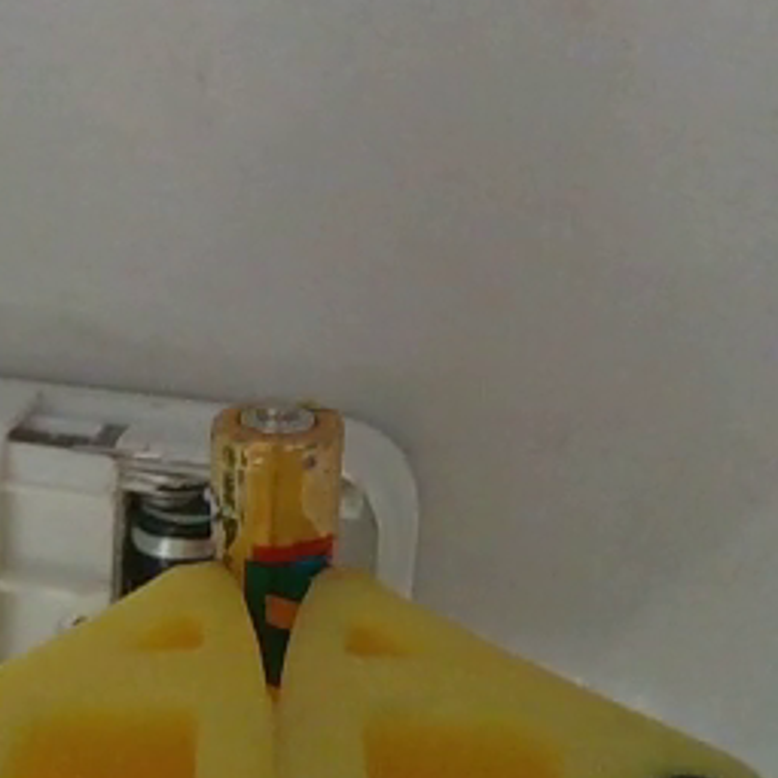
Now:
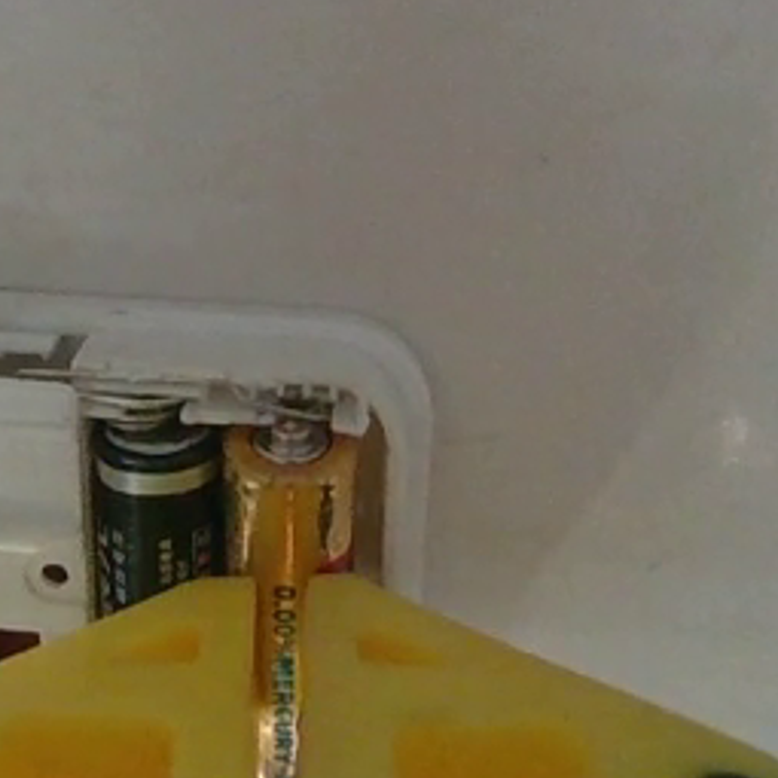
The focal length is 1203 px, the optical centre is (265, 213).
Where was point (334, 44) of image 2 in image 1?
[417, 312]
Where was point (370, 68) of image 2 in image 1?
[441, 338]
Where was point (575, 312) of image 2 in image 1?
[553, 572]
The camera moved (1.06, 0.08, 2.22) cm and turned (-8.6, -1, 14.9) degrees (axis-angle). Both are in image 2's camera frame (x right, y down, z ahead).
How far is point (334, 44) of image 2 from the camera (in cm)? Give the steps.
In image 1: (417, 312)
Lens distortion: small
Without the rotation = (417, 312) rotated by (8.6, 1, -14.9) degrees = (435, 88)
Shift in x = 435 - 334 = 101 px
Pixels from centre = 435 - 265 = 170 px
Depth = (focal length · move right - pixels from centre · move ahead) / shift = (1203 · 1.06 - 170 · 2.22) / 101 = (1275.18 - 377.4) / 101 = 897.78 / 101 = 8.9 cm
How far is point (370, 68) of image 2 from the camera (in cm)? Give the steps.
In image 1: (441, 338)
Lens distortion: small
Without the rotation = (441, 338) rotated by (8.6, 1, -14.9) degrees = (465, 107)
Shift in x = 465 - 370 = 95 px
Pixels from centre = 465 - 265 = 200 px
Depth = (focal length · move right - pixels from centre · move ahead) / shift = (1203 · 1.06 - 200 · 2.22) / 95 = (1275.18 - 444) / 95 = 831.18 / 95 = 8.7 cm
